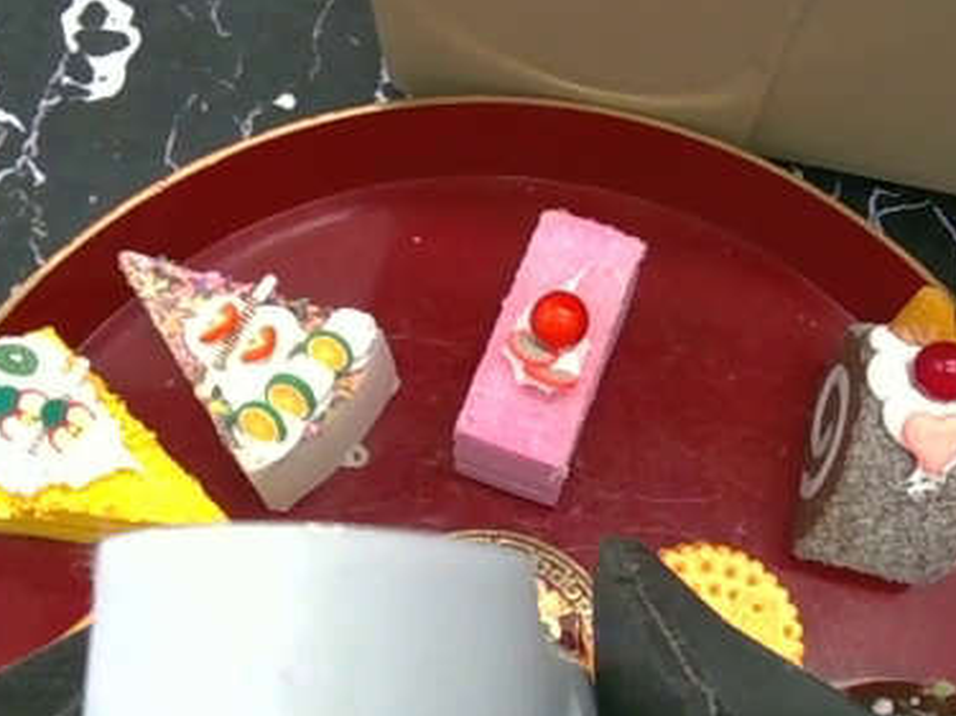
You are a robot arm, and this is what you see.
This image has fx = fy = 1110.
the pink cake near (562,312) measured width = 3 centimeters.
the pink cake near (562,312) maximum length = 7 centimeters.
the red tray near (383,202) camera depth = 31 centimeters.
